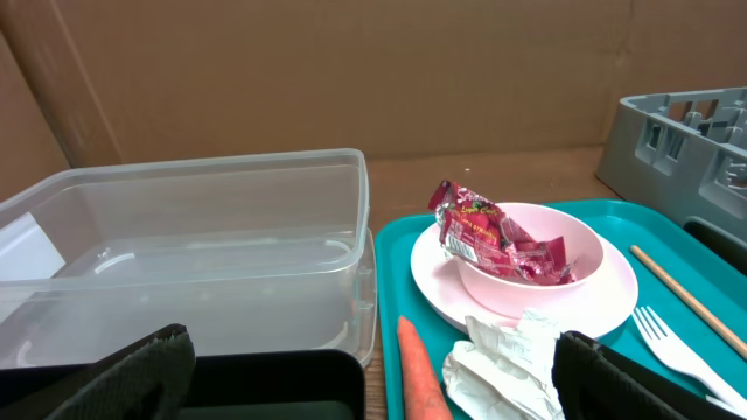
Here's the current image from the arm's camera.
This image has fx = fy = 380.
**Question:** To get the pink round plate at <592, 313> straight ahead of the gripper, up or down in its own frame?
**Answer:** down

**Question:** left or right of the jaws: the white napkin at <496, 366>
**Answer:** right

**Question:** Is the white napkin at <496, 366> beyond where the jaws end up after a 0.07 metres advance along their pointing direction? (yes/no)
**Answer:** yes

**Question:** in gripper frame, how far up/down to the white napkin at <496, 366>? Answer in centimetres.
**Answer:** down by 11.9 centimetres

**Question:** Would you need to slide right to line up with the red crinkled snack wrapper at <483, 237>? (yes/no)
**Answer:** yes

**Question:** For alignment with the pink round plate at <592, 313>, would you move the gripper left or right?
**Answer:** right

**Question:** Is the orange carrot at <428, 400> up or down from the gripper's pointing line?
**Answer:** down

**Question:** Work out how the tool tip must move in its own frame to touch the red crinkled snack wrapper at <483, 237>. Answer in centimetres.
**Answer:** right by 9.4 centimetres, down by 9.0 centimetres, forward by 21.1 centimetres

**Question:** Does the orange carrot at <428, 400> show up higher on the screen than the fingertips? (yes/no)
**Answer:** no

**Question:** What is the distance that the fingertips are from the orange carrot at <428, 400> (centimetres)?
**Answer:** about 15.6 centimetres

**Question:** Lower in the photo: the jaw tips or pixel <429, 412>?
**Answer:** pixel <429, 412>

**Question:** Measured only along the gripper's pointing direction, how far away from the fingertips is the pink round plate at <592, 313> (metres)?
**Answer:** about 0.151 metres

